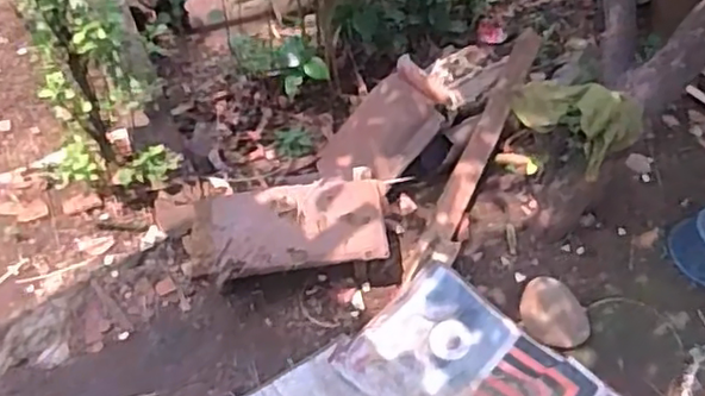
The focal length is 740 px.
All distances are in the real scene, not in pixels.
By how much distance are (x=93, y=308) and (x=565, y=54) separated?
1.468 metres

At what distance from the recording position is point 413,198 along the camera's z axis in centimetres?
186.9

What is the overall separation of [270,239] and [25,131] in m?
0.984

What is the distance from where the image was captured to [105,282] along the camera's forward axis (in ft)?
5.714

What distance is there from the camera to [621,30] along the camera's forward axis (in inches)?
59.17

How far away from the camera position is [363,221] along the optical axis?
1.600 m

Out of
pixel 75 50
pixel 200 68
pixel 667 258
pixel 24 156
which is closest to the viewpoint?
pixel 75 50

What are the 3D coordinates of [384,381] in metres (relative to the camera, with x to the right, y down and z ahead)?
(0.067, 0.390, 1.576)

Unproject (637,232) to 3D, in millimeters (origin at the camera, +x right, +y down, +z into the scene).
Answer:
(688, 83, 1769)

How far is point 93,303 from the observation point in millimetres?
1701

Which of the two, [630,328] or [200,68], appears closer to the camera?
[630,328]

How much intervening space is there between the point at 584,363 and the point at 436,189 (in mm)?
549

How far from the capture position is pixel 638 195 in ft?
5.988

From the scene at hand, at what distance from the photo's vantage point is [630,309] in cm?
164.6

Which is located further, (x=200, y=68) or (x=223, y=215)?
(x=200, y=68)

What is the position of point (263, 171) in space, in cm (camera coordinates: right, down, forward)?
(-23.2, -6.9, 195.2)

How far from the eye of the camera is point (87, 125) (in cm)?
174.7

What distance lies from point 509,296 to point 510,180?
1.056ft

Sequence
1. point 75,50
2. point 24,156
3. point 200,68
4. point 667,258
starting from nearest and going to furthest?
point 75,50
point 667,258
point 24,156
point 200,68

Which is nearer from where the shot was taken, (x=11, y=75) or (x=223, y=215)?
(x=223, y=215)

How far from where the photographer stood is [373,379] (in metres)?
1.584

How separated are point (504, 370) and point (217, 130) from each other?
1010 mm

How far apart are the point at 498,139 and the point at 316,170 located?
47.4 centimetres
